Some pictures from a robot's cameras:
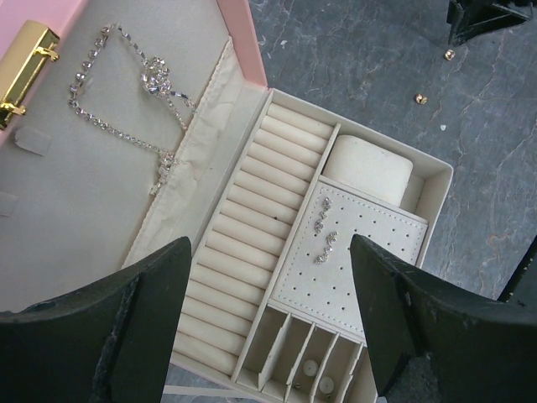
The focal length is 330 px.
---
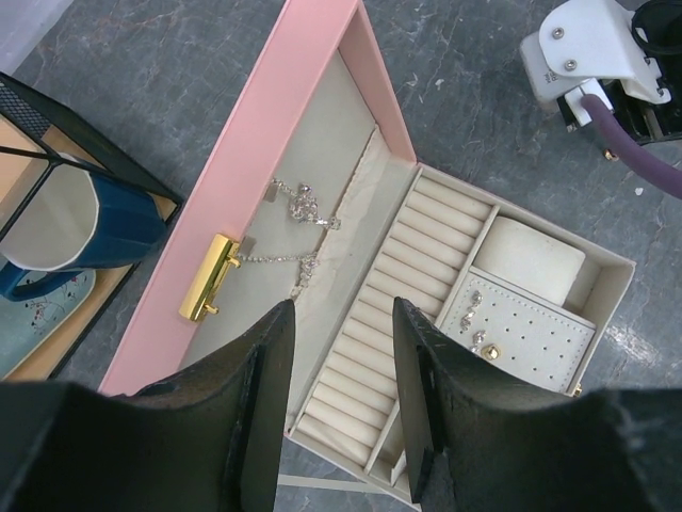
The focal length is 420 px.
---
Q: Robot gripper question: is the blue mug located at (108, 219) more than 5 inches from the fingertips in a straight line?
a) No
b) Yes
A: b) Yes
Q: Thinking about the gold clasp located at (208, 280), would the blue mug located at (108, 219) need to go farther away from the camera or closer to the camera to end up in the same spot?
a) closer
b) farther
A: a) closer
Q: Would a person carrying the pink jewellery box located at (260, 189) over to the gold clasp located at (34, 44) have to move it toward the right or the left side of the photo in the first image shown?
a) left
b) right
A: a) left
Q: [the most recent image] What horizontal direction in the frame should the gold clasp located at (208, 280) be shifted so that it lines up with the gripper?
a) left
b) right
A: b) right
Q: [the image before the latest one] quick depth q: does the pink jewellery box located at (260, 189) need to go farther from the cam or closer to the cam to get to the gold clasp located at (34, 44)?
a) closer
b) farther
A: a) closer
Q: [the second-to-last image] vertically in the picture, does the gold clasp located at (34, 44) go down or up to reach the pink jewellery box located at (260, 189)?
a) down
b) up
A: a) down
